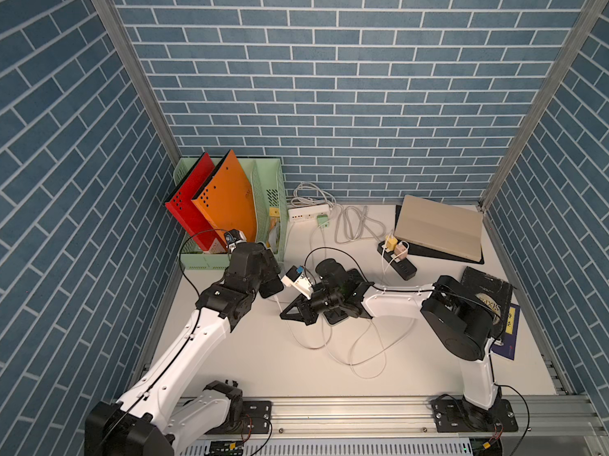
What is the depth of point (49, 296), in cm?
59.8
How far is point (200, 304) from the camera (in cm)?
53.9
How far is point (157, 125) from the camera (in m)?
0.969
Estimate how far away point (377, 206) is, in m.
1.231
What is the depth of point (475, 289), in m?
0.964
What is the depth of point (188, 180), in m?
0.855
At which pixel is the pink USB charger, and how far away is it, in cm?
(401, 250), 100.0 cm
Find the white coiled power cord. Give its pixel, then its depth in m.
(350, 221), 1.179 m
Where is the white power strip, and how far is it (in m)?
(305, 214), 1.149 m
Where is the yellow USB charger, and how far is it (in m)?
(390, 242), 1.025 m
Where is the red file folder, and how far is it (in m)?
(180, 205), 0.843 m
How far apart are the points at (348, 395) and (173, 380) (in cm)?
49.8
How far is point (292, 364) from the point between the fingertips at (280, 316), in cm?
14.0
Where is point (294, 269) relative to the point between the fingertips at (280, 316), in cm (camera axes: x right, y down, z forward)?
4.3, -13.1, -3.3
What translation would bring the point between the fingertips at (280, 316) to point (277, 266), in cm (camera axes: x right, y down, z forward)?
0.6, -14.4, -7.6
